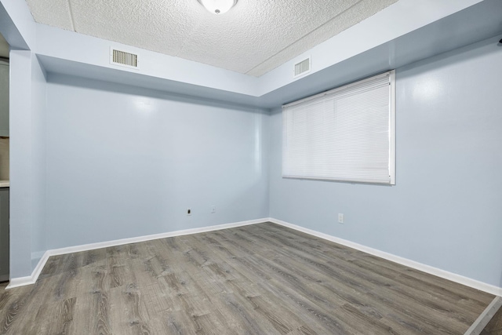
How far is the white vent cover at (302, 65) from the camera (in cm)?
320.3
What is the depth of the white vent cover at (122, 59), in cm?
295.7
